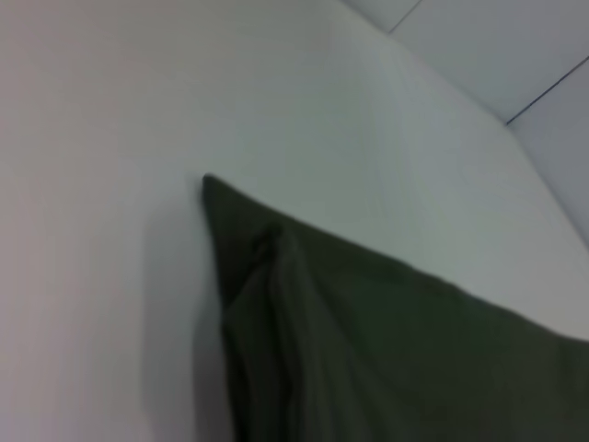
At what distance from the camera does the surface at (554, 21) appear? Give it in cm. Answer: About 96.5cm from the camera.
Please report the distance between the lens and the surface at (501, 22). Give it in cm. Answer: Looks like 95.0cm.
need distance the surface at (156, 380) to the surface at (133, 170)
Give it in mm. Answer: Around 125mm, point to point.
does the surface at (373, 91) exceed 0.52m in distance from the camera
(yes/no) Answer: yes
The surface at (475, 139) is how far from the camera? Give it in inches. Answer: 34.8in or so.
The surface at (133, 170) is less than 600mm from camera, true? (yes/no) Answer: yes
